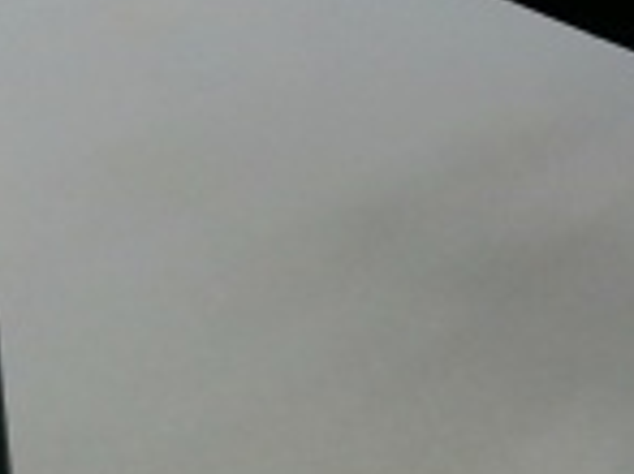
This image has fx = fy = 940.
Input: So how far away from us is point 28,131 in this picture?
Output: I'd estimate 39.2 centimeters.
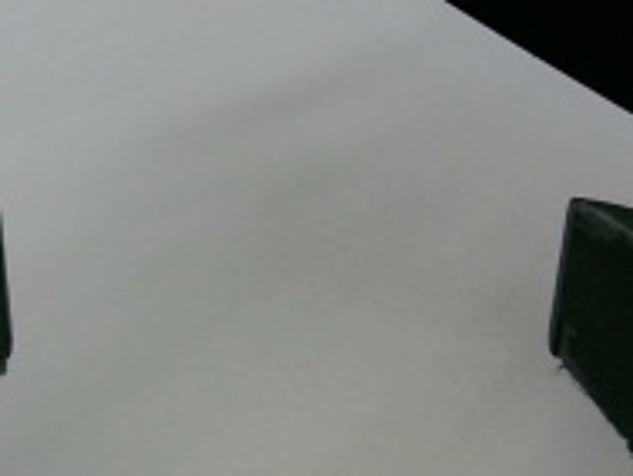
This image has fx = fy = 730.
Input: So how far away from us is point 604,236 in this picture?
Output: I'd estimate 8.6 centimeters.
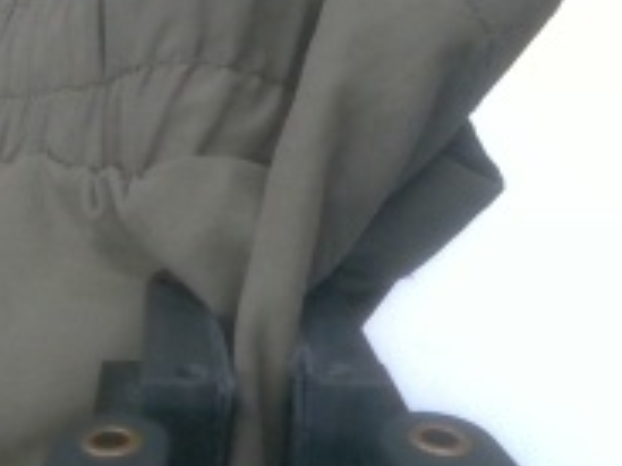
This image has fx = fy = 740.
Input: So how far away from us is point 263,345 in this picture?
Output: I'd estimate 8.6 centimeters.
